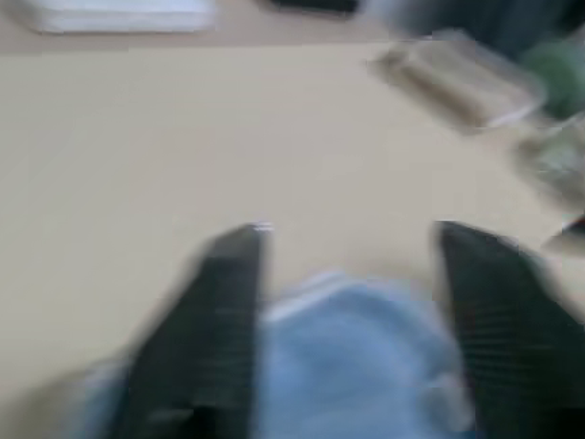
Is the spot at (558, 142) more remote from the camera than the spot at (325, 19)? No
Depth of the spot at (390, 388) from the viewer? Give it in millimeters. 233 mm from the camera.
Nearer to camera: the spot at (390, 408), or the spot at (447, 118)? The spot at (390, 408).
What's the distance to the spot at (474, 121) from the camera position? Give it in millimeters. Roughly 603 mm from the viewpoint.
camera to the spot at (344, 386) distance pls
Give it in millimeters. Its depth is about 226 mm.
